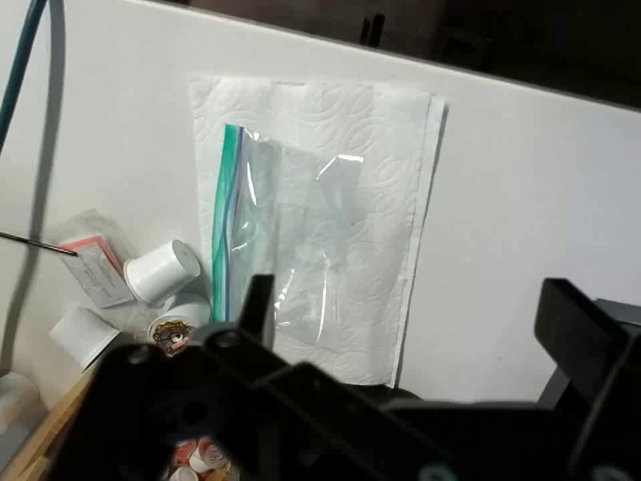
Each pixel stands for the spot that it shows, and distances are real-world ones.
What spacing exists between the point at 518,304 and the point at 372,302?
12.7 cm

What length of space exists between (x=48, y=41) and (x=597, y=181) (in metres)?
0.42

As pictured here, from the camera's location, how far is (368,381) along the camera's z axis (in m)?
0.48

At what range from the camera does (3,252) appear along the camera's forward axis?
0.44 m

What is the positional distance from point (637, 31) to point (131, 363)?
4.500ft

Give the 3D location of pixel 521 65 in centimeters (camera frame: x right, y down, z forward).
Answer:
(47.6, -41.5, 117.4)

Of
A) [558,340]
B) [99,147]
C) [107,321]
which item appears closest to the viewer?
[558,340]

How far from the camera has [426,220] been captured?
40.0cm

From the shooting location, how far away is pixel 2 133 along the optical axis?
1.243 ft

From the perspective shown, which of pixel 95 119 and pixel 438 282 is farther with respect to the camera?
pixel 438 282

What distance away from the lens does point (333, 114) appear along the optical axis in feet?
1.21

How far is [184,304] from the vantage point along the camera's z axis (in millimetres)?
433

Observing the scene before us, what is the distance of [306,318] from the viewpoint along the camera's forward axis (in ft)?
1.46

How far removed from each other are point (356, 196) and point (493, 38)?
3.123 feet

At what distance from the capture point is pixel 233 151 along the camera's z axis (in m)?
0.38

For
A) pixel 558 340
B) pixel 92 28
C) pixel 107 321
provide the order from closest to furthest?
pixel 558 340, pixel 92 28, pixel 107 321

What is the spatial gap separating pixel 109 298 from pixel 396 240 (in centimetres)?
26.7

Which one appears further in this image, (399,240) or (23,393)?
(23,393)

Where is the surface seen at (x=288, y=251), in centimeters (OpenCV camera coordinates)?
(-2.7, 0.9, 41.7)

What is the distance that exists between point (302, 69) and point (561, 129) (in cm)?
19.5

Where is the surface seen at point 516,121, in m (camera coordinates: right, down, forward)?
(0.144, -0.087, 0.363)

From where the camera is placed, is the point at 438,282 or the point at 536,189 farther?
the point at 438,282

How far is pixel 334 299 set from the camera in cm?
43.6
